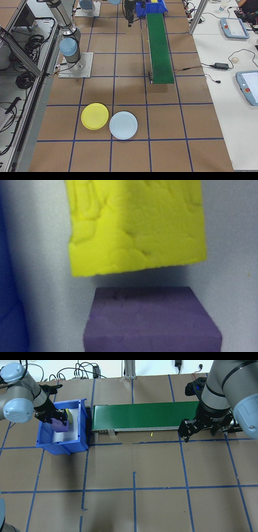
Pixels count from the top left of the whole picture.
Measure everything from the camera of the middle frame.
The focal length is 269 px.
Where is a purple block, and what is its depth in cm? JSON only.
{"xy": [152, 340], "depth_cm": 10.9}
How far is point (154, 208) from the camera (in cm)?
11.5
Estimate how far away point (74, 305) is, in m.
0.178
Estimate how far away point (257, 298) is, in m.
0.187
